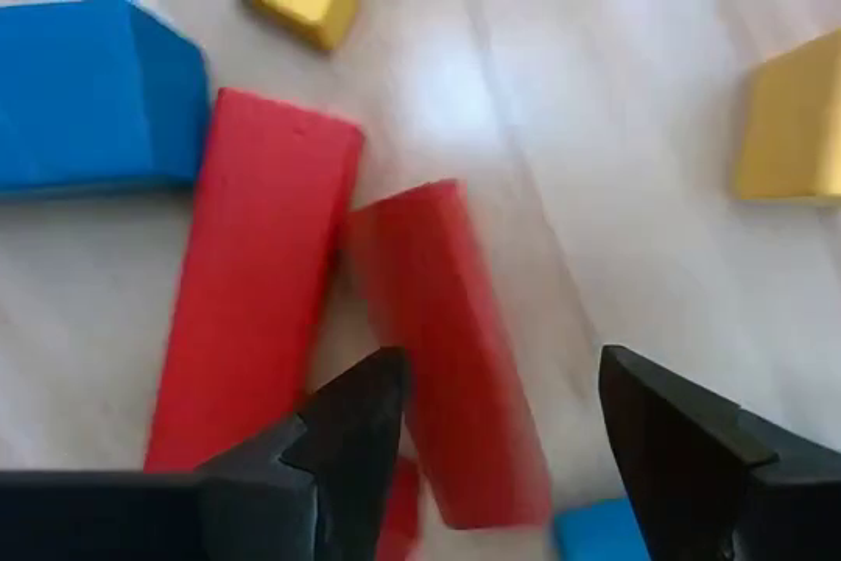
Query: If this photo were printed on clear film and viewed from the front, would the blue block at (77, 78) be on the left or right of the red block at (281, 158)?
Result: left
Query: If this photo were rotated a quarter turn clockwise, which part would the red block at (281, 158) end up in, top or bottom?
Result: top
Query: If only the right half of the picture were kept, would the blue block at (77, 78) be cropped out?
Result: yes
